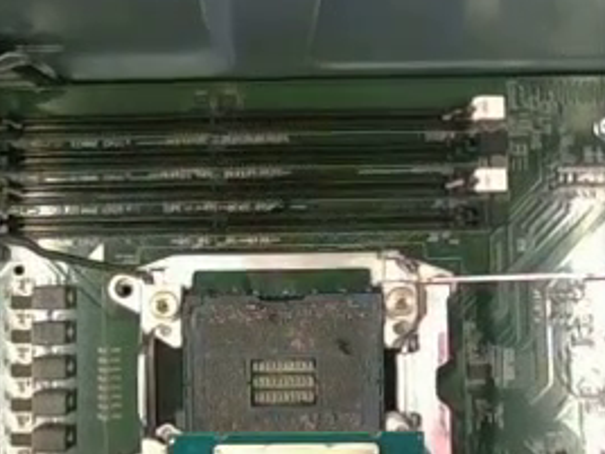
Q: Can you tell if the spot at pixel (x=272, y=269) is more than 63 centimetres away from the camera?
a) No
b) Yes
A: a)
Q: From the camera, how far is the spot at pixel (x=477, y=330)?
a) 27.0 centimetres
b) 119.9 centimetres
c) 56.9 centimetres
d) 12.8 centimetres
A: a)
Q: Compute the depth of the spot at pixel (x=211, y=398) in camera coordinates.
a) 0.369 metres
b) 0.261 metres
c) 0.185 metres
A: b)
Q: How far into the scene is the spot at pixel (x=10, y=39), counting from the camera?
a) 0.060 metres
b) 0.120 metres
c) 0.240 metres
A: c)
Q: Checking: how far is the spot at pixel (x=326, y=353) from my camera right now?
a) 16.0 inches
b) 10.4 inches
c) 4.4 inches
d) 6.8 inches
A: b)
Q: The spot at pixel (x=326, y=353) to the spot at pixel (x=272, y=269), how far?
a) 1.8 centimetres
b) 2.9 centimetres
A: b)
